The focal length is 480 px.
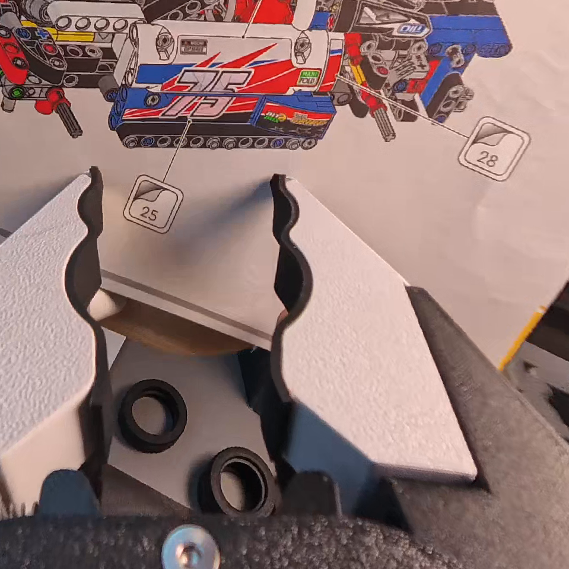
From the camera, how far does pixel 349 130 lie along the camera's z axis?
0.469 ft

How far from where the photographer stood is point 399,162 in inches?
5.92

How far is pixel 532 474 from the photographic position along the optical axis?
0.072 metres

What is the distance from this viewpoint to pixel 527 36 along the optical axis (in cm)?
14.3

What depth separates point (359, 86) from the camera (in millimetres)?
138

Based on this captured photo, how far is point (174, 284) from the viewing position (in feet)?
0.497

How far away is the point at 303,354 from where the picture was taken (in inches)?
3.21

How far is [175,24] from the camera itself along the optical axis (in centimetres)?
12.1

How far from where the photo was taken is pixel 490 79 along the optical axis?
14.5cm
